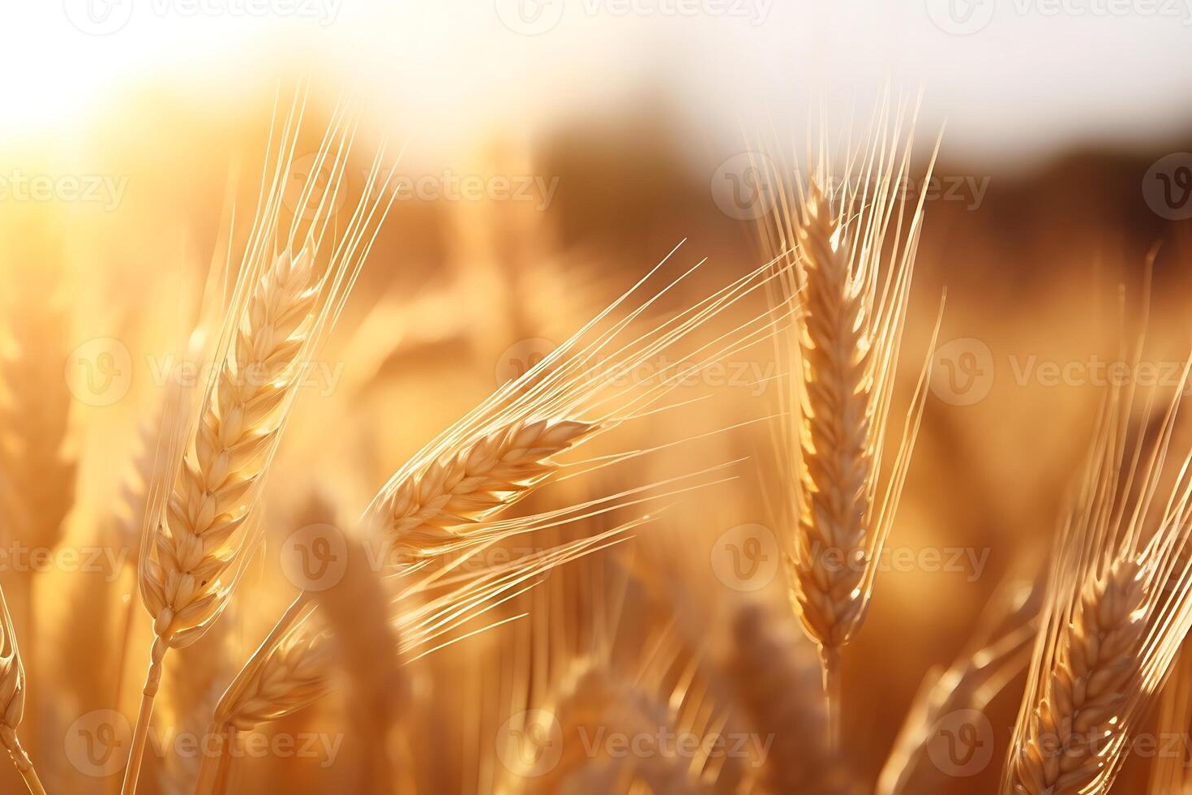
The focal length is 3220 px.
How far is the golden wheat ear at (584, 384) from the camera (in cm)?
67.2
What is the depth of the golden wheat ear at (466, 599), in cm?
65.2
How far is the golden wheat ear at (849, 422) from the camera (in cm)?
65.4
